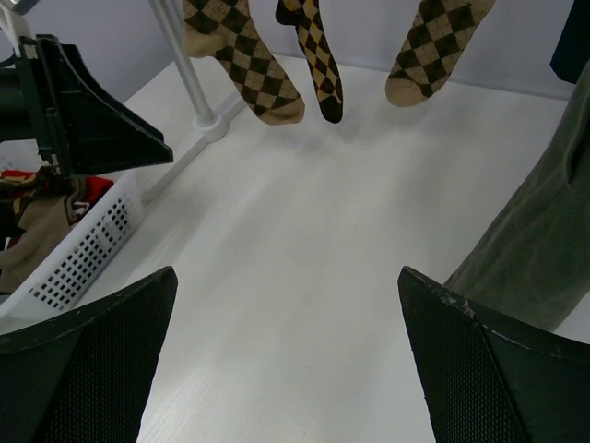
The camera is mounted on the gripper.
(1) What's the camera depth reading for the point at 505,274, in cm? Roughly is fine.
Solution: About 23 centimeters.
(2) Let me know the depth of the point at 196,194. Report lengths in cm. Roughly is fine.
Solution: About 57 centimeters.
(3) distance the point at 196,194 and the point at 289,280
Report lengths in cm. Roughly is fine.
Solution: About 22 centimeters.
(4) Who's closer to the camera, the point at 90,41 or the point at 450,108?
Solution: The point at 450,108.
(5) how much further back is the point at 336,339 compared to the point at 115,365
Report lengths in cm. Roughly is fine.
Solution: About 30 centimeters.
